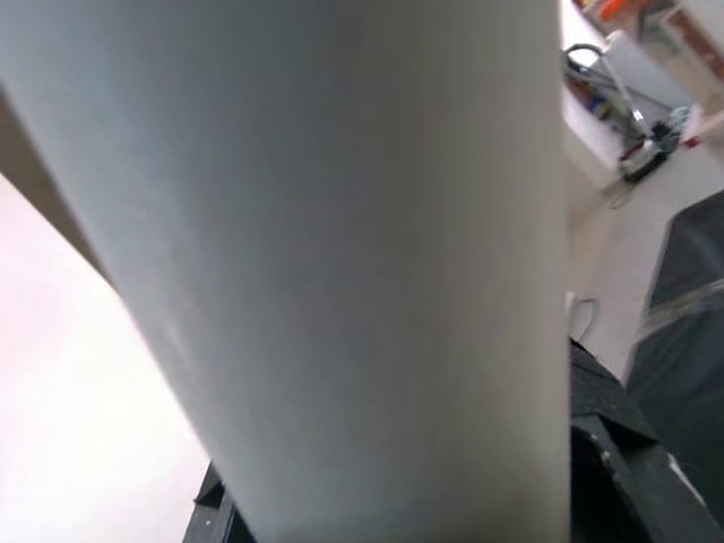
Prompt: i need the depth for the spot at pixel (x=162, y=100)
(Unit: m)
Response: Looks like 0.041m.

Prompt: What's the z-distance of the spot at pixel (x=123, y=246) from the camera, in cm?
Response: 4.8cm from the camera.

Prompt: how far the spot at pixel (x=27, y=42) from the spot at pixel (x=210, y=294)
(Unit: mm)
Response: ~29mm

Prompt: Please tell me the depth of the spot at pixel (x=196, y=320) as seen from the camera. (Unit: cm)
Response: I'd say 5.0cm.

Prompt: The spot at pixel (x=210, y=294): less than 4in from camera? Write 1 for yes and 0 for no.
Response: 1

